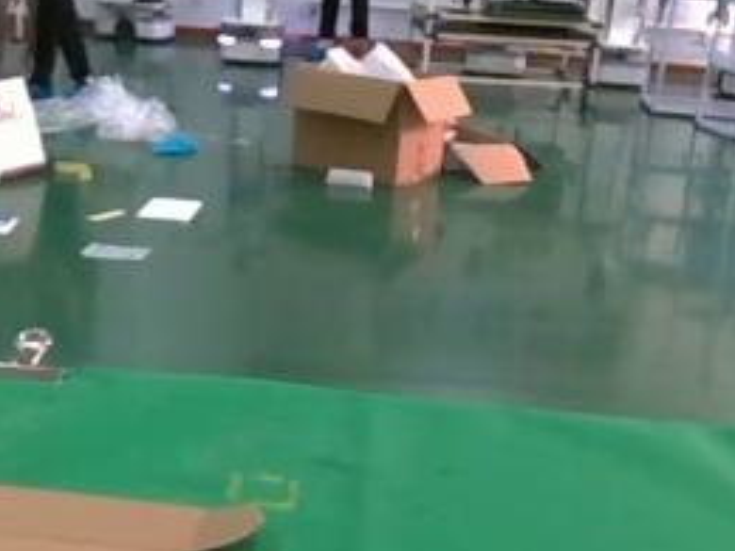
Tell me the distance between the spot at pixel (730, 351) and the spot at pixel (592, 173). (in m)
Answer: The distance from the spot at pixel (730, 351) to the spot at pixel (592, 173) is 1.63m.
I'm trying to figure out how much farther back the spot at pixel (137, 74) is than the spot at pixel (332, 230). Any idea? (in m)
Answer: The spot at pixel (137, 74) is more remote from the camera than the spot at pixel (332, 230) by 1.80m.
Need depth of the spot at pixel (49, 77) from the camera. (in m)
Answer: The photo places the spot at pixel (49, 77) at a depth of 4.82m.
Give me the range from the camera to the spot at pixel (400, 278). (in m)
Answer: The depth of the spot at pixel (400, 278) is 3.25m.
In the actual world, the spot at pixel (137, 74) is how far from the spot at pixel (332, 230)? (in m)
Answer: The distance of the spot at pixel (137, 74) from the spot at pixel (332, 230) is about 2.21m.
